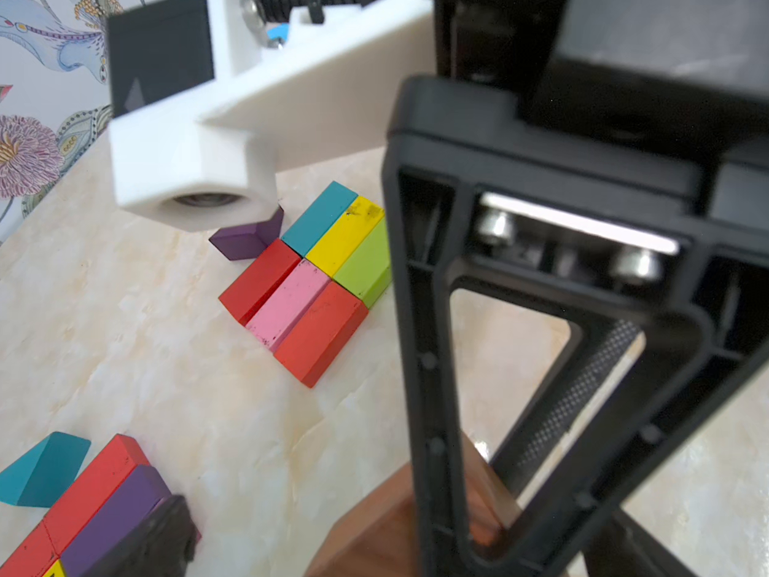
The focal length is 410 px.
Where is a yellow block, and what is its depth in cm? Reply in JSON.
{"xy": [360, 219], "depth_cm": 29.7}
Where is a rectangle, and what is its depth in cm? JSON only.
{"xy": [303, 286], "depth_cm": 28.4}
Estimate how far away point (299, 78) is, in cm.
8.3
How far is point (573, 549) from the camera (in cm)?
7.1
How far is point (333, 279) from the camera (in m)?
0.281
